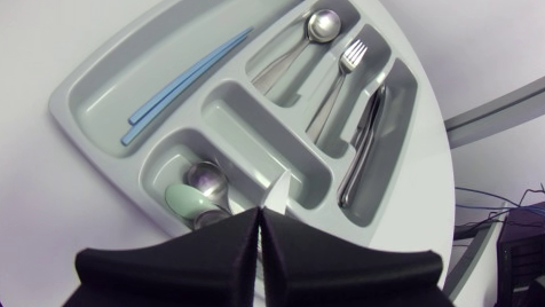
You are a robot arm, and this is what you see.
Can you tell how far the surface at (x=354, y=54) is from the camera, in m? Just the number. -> 0.336
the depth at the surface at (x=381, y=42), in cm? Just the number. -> 32.8
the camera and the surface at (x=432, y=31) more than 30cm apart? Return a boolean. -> true
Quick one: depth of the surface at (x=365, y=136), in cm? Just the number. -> 31.4
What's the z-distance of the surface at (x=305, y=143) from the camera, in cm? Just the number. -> 21.5
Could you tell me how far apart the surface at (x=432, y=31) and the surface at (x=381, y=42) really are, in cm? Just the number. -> 37.4
